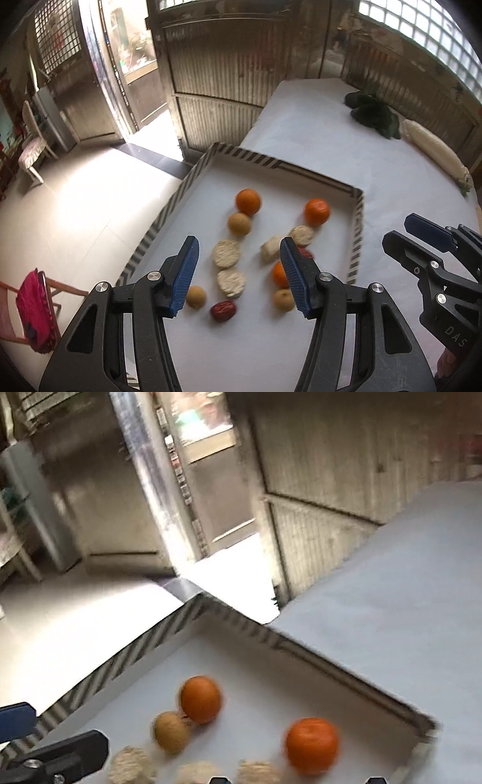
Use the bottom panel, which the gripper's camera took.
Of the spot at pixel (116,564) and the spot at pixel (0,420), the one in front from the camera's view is the spot at pixel (116,564).
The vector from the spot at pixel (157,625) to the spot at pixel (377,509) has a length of 67.1 cm.
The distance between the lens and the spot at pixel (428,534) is 40.3 cm.
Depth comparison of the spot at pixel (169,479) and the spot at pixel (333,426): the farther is the spot at pixel (169,479).
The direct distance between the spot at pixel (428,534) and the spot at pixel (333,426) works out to 50.9 cm.
